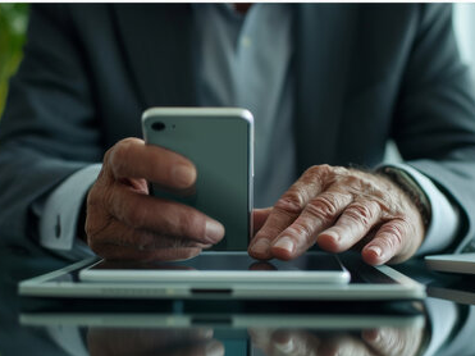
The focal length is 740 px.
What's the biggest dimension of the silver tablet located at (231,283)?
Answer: About 24.5 centimetres
